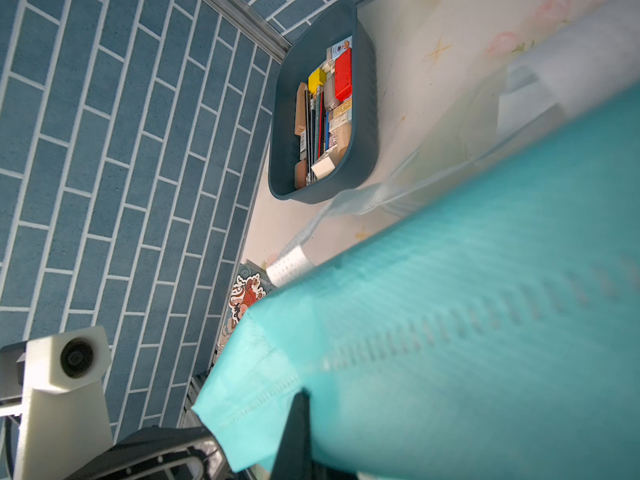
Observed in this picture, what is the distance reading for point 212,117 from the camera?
0.55m

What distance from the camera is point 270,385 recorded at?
0.09 m

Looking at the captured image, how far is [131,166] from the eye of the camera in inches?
18.30

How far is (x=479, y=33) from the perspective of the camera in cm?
30.5

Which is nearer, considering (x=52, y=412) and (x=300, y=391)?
(x=300, y=391)

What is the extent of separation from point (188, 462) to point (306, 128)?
40.9cm

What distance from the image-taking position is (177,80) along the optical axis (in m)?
0.49

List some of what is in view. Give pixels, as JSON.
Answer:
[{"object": "ice pack", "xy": [453, 146]}]

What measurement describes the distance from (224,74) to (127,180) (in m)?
0.28

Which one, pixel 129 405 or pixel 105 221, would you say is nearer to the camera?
pixel 105 221

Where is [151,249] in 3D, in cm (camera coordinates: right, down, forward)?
(-33.0, 1.8, 50.7)

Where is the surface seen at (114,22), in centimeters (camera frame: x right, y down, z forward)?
(-32.9, -32.4, 42.2)

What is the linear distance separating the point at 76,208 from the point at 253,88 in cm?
40.5

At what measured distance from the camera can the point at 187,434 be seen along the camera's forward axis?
0.14 metres

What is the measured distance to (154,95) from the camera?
0.47 meters

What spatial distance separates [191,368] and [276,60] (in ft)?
2.26

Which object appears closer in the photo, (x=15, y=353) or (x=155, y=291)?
(x=15, y=353)

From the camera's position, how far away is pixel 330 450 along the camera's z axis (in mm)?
67
